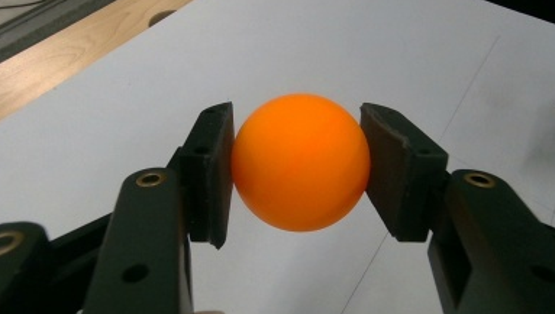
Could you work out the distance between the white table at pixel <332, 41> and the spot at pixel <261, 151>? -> 27 centimetres
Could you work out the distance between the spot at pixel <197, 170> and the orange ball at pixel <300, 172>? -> 3 centimetres
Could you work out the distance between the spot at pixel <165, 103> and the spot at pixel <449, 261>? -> 25 centimetres
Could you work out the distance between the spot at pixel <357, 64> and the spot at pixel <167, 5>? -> 25 centimetres
